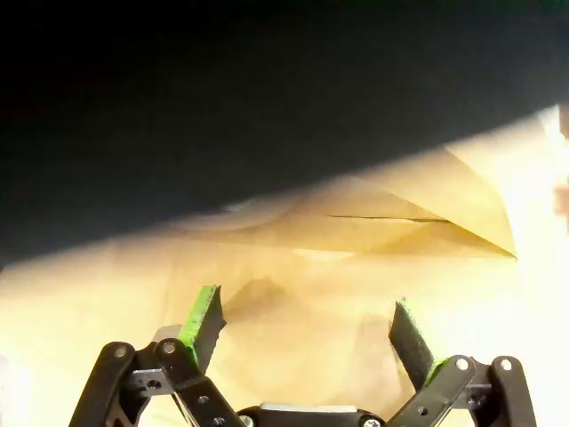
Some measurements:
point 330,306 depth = 14.3 cm
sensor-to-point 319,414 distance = 8.4 cm
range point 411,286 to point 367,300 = 2.2 cm
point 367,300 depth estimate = 14.2 cm
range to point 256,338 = 13.9 cm
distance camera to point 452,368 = 7.4 cm
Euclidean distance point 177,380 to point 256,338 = 6.8 cm
